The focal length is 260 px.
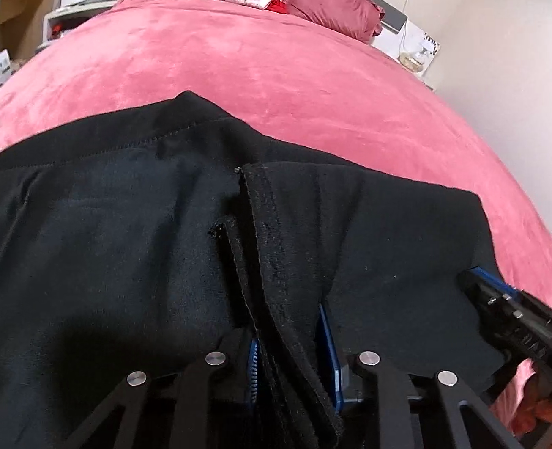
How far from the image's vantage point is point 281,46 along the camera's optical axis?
0.439 meters

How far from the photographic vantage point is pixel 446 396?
0.048 metres

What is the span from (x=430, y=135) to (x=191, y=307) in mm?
520

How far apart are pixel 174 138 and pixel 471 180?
1.621 ft

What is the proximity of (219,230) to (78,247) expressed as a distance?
6.8 cm

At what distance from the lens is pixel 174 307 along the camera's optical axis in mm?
97

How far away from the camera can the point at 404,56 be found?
64.62 inches

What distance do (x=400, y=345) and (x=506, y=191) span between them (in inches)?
29.80

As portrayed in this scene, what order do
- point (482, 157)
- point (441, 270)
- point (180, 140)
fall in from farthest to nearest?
point (482, 157) > point (441, 270) > point (180, 140)

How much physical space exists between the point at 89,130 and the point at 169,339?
5.29 inches

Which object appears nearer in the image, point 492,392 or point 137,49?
point 492,392

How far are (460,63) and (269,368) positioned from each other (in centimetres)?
255.2

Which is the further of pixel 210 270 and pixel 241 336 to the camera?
pixel 210 270

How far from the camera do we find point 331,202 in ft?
0.465

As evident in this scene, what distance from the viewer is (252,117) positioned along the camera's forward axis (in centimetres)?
21.9

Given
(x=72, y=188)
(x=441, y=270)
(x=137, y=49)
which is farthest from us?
(x=137, y=49)

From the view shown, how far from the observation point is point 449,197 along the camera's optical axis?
197 millimetres

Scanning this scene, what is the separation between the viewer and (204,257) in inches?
4.42

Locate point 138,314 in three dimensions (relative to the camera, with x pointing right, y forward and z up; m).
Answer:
(-0.056, 0.090, -0.035)

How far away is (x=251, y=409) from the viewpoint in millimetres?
57

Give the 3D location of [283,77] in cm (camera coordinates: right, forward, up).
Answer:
(0.8, 31.0, 19.7)

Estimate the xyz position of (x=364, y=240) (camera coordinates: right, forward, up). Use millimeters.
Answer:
(52, 147, -9)
